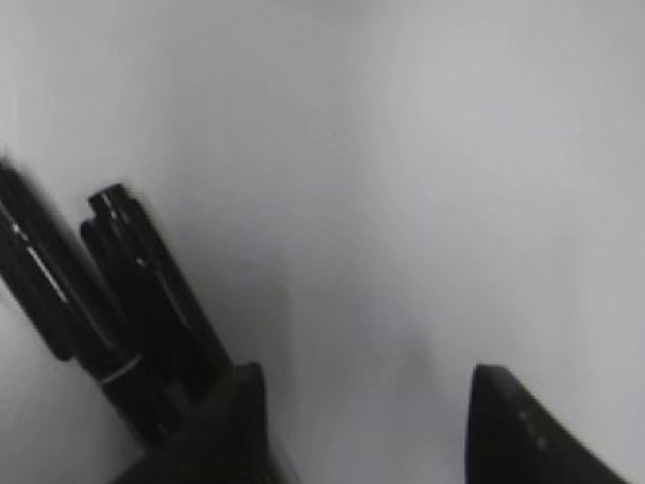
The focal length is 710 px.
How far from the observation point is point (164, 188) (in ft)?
0.514

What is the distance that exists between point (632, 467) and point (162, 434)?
12.8cm

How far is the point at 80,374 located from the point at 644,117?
0.155m

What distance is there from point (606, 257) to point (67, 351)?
0.136m

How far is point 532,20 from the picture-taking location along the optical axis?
0.178 m

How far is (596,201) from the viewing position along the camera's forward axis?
0.187 metres

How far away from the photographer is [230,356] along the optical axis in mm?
163

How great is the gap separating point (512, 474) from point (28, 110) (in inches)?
4.59

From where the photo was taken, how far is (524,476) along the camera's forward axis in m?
0.087

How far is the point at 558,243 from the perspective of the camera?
18.5 centimetres

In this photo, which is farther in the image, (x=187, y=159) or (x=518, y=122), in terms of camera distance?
(x=518, y=122)

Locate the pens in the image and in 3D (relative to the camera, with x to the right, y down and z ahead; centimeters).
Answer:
[136, 288], at (-3.9, 1.0, 15.2)

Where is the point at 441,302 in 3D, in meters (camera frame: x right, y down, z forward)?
(0.030, 0.015, 0.177)

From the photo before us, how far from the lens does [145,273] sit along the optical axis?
15.3 cm

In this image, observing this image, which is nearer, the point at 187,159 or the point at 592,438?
the point at 187,159

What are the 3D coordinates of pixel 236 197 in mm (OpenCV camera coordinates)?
(-19, -10, 161)

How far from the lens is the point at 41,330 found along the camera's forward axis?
14.6cm
